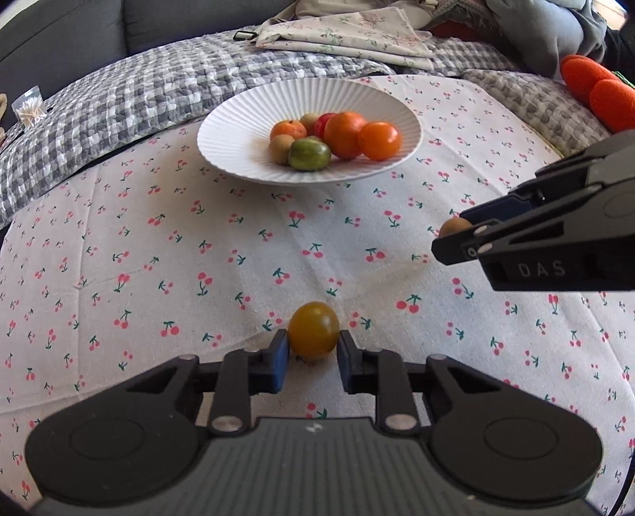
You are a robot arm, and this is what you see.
| measured depth of the yellow-orange tomato at pixel (313, 335) (inches) | 5.6 |
| sensor-to-point at (240, 387) distance (inches) | 3.1 |
| far object the cherry-print tablecloth at pixel (197, 246) vs the point at (174, 401) | cherry-print tablecloth at pixel (197, 246) |
| the point at (553, 172) camera range (inches) | 5.0 |
